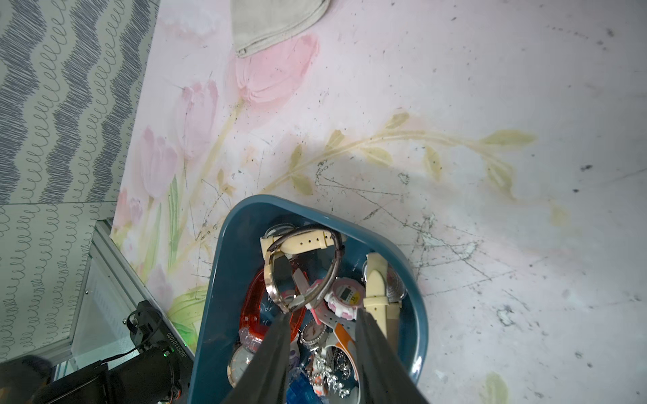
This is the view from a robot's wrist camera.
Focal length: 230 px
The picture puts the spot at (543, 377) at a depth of 146 millimetres.
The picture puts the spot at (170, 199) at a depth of 335 millimetres.
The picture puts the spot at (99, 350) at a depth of 430 millimetres.
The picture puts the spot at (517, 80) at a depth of 151 millimetres.
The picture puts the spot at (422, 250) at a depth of 179 millimetres.
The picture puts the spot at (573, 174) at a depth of 139 millimetres.
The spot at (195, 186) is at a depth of 308 millimetres.
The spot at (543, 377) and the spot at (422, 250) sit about 100 millimetres from each other.
